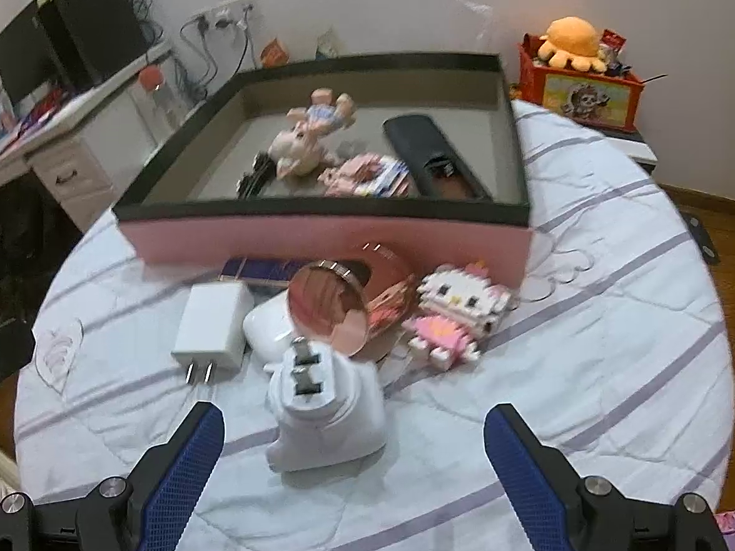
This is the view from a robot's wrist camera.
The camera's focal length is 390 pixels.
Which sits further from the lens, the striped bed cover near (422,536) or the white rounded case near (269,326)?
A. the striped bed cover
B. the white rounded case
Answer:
B
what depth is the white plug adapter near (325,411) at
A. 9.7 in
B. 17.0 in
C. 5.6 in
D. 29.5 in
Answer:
C
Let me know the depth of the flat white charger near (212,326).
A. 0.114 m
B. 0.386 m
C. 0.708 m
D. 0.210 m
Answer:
D
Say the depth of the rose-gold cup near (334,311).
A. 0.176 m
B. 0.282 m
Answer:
A
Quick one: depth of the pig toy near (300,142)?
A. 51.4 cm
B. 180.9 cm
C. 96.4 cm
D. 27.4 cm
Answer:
D
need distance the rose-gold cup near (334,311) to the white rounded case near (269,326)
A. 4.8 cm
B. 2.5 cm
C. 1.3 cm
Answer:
A
